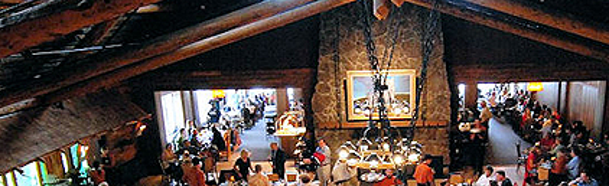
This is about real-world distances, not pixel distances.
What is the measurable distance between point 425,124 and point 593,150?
4661mm

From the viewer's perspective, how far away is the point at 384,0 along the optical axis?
16.6 ft

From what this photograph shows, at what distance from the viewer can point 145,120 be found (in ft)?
46.0

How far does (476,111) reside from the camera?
17.1 meters

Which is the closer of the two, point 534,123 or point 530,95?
point 534,123

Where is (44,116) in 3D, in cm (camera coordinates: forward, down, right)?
(1015, 47, -514)

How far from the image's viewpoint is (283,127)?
12.9 metres

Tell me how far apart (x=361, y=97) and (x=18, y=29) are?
10.4 metres

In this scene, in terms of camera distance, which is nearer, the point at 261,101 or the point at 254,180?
the point at 254,180

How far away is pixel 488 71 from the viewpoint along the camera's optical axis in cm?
1225

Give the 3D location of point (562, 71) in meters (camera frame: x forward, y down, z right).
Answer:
(11.95, -0.61, 7.20)

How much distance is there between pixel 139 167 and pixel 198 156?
179 centimetres

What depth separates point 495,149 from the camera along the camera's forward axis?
14340mm

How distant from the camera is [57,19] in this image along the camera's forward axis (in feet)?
11.7

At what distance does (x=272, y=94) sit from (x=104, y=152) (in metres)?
10.7

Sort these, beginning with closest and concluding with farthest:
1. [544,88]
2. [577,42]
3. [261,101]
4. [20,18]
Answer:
[20,18], [577,42], [544,88], [261,101]

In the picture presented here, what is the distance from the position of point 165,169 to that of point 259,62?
13.1ft

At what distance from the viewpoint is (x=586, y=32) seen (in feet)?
23.6

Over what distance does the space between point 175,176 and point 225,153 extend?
3.03 metres

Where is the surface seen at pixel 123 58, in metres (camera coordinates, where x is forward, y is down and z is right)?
(7.51, -0.53, -2.70)

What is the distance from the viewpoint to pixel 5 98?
6.53 metres

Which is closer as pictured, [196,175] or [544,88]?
[196,175]

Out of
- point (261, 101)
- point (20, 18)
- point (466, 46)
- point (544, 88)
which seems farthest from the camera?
point (261, 101)
